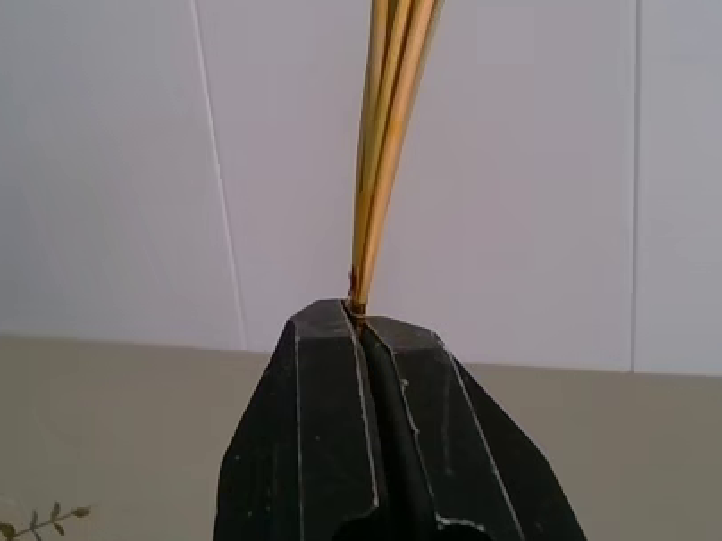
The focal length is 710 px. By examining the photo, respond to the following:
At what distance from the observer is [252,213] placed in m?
0.75

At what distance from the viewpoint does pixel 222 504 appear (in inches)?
2.46

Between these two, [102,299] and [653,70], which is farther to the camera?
[102,299]

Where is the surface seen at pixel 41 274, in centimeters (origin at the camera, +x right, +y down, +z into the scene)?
(-40.9, 0.5, 87.0)

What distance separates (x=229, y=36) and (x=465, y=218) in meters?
0.29

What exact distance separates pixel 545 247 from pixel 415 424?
61.2cm

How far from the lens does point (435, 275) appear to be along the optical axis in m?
0.70

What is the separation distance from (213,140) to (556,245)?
362 millimetres

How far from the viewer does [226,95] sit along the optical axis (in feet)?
2.35

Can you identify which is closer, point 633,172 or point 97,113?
point 633,172

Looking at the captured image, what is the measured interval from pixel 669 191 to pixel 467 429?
59.9 cm

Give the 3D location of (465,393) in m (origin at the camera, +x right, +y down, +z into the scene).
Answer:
(0.010, 0.012, 0.073)

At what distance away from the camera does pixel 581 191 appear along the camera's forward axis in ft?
2.06

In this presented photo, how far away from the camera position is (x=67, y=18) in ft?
2.44

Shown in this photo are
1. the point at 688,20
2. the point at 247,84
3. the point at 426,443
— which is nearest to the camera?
the point at 426,443

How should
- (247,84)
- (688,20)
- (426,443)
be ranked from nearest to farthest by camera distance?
(426,443), (688,20), (247,84)

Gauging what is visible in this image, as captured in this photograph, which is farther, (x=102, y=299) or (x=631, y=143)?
(x=102, y=299)

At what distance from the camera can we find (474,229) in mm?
672

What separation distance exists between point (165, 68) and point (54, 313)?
1.200ft

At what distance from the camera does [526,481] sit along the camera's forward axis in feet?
0.21

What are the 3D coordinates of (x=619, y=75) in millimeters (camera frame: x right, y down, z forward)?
(208, -158, 588)

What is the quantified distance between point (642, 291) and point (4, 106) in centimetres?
72.7

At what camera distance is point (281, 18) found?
0.67m
